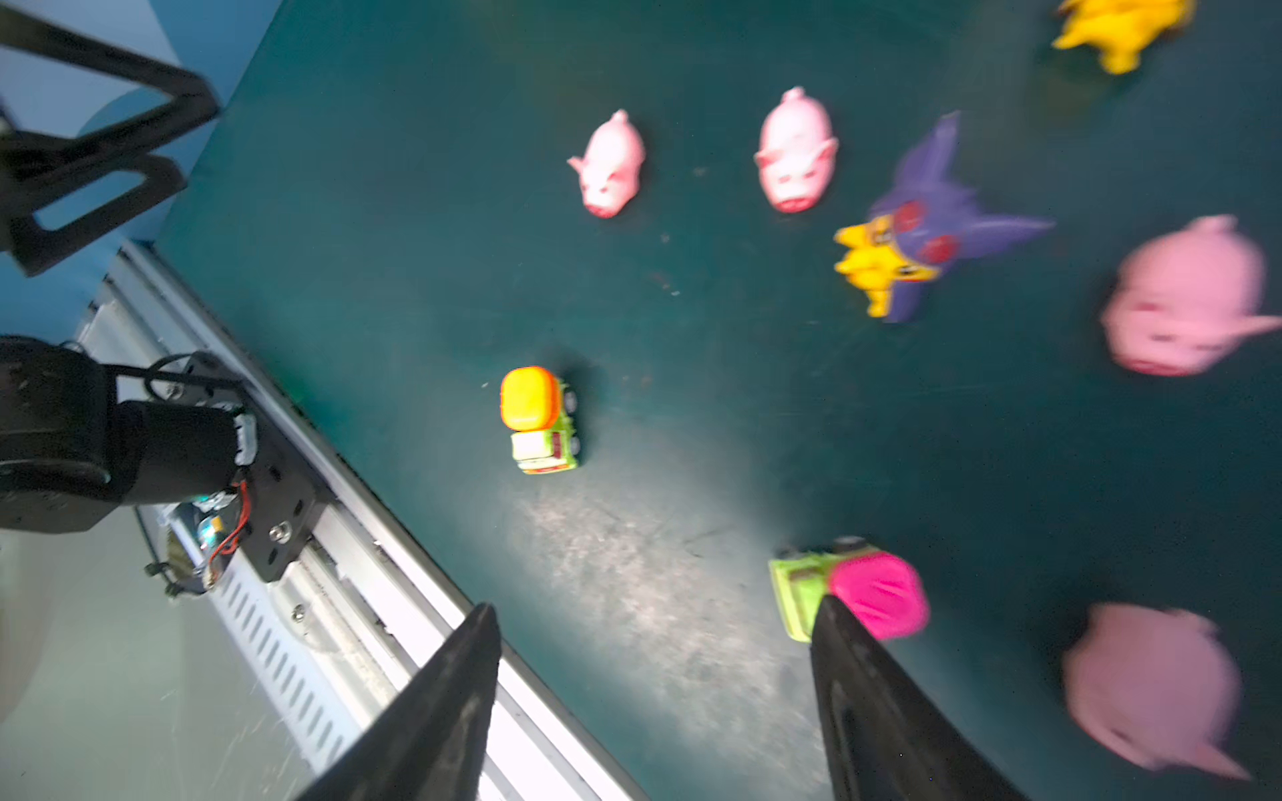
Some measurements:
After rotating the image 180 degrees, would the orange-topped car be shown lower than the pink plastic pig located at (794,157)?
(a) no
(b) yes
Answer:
(a)
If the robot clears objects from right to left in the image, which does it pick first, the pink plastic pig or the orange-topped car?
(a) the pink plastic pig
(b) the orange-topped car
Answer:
(a)
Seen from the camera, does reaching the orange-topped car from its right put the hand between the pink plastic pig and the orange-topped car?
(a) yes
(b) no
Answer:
(a)
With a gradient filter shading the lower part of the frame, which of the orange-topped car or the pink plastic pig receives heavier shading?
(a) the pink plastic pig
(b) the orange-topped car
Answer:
(b)
